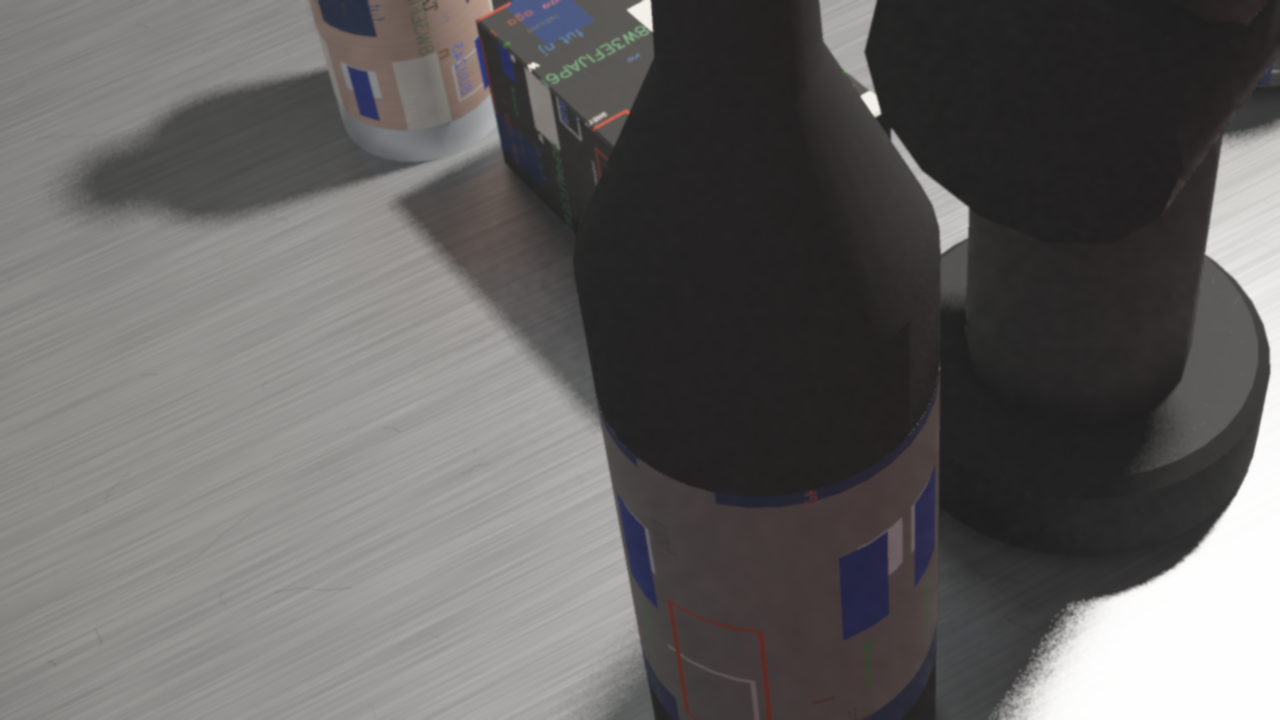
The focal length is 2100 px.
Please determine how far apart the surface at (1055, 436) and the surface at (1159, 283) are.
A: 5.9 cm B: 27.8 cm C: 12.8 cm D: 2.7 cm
A
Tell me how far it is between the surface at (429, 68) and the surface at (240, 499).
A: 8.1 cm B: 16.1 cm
B
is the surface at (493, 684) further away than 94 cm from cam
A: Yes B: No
B
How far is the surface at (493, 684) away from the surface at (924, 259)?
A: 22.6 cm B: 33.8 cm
A
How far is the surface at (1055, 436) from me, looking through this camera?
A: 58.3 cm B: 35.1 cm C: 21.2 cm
A
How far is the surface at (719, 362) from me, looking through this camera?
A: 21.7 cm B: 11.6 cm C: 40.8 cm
C
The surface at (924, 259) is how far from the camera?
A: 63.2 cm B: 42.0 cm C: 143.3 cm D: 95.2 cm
B
